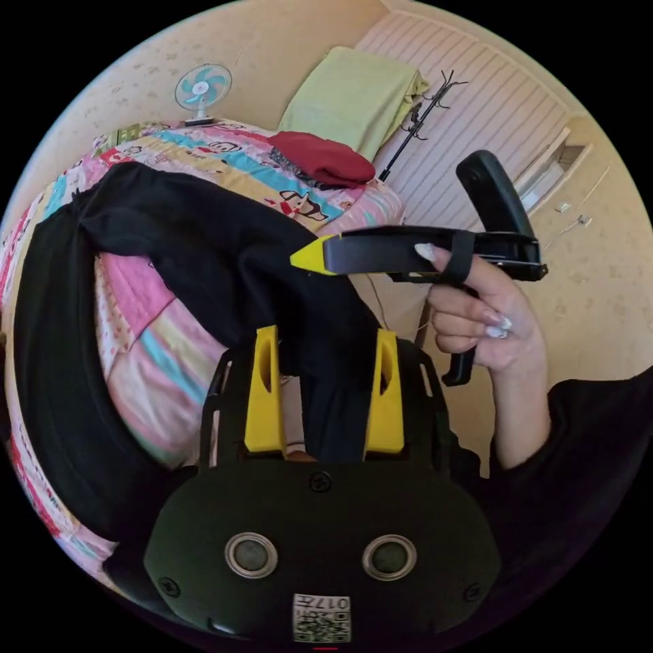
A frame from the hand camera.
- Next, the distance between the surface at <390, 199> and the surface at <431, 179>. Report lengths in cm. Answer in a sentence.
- In the real scene, the surface at <390, 199> and the surface at <431, 179> are separated by 130.2 cm, point to point.
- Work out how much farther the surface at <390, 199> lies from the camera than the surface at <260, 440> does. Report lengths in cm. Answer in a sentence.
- Along the optical axis, the surface at <390, 199> is offset behind the surface at <260, 440> by 57.2 cm.
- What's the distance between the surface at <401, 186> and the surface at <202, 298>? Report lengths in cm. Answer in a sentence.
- As the crow flies, the surface at <401, 186> to the surface at <202, 298> is 206.0 cm.
